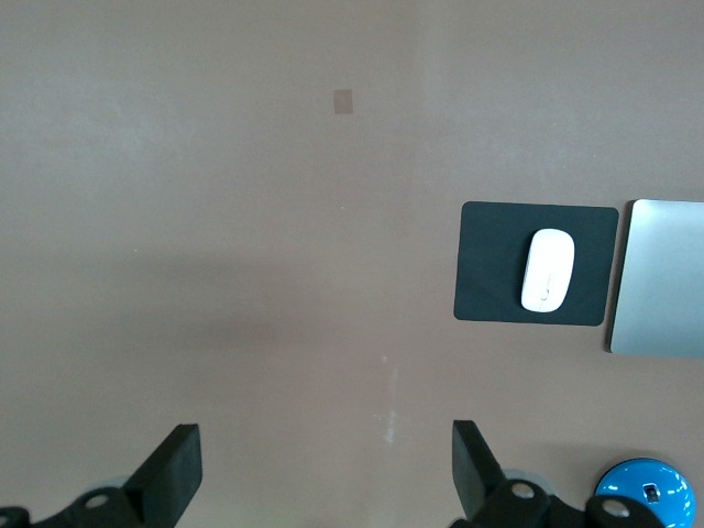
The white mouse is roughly 6 cm across.
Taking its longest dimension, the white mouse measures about 11 cm.
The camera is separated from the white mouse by 56 cm.
